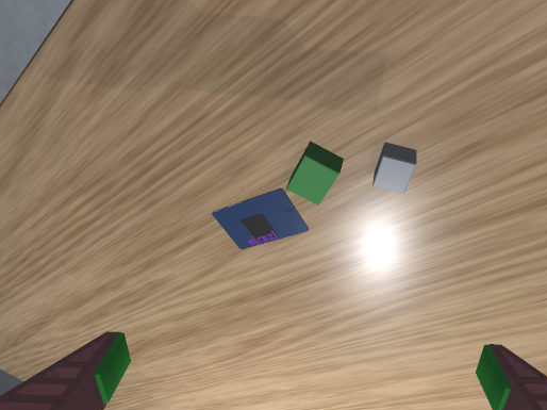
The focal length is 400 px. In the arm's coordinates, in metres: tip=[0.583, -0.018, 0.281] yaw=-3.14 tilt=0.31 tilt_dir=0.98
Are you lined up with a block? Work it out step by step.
Block: pixel (395, 167)
Spot straight below the gripper: (367, 79)
Gap right in the image: about 0.030 m
Gap up in the image: about -0.055 m
Image right, in the arm's axes = (cos(yaw), sin(yaw)) = (cos(-3.14), sin(-3.14)) = (-1.000, -0.002)
Image up, in the arm's axes = (-sin(yaw), cos(yaw)) = (0.002, -1.000)
Move = gap right * image right + gap up * image up = 0.030 * (-1.000, -0.002) + (-0.055) * (0.002, -1.000) = (-0.030, 0.055) m
Target = tip + move = (0.583, -0.018) + (-0.030, 0.055) = (0.553, 0.037) m
Length of the move = sqrt((-0.030)^2 + 0.055^2) = 0.063 m
Lined up (within 0.02 m)? 0.063 >= 0.02, so no
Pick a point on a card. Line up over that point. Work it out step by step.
Card: pixel (261, 219)
Spot straight below the gripper: (367, 79)
Gap right in the image: about -0.085 m
Gap up in the image: about -0.147 m
Image right, in the arm's axes = (cos(yaw), sin(yaw)) = (cos(-3.14), sin(-3.14)) = (-1.000, -0.002)
Image up, in the arm's axes = (-sin(yaw), cos(yaw)) = (0.002, -1.000)
Move = gap right * image right + gap up * image up = -0.085 * (-1.000, -0.002) + (-0.147) * (0.002, -1.000) = (0.085, 0.147) m
Target = tip + move = (0.583, -0.018) + (0.085, 0.147) = (0.668, 0.129) m
Length of the move = sqrt(0.085^2 + 0.147^2) = 0.170 m
Lined up before the move (within 0.02 m)? 0.170 >= 0.02, so no
